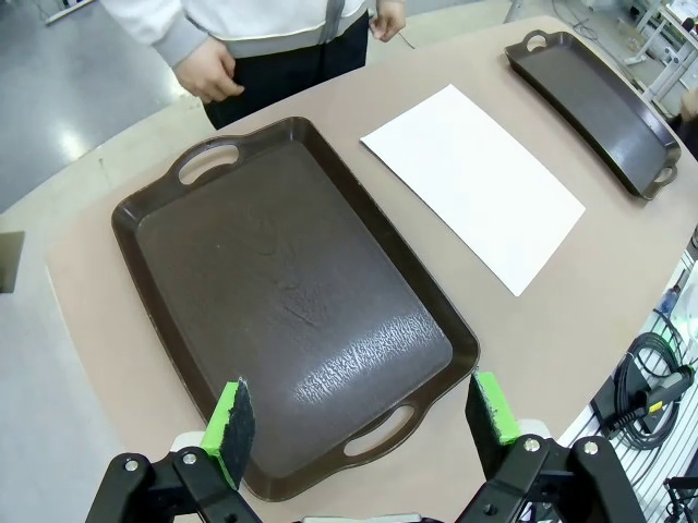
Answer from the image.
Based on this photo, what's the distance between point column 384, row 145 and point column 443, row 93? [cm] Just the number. 16.6
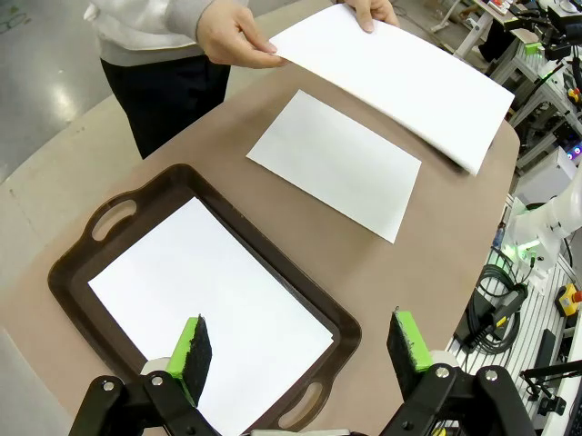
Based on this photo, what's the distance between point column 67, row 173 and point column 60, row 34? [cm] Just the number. 143.8
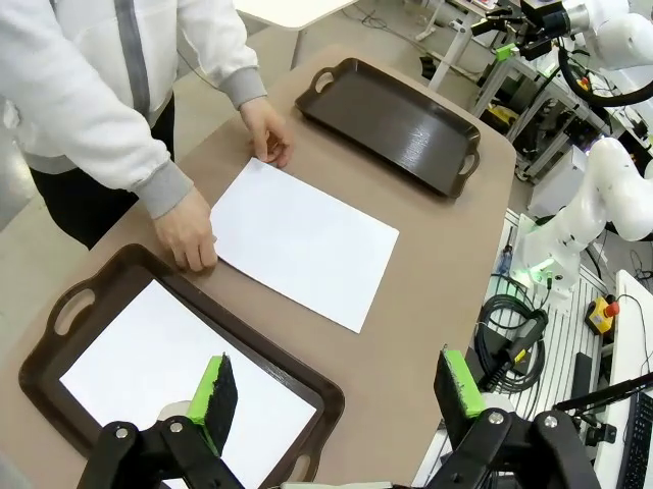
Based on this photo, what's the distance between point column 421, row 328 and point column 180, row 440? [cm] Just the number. 54.0
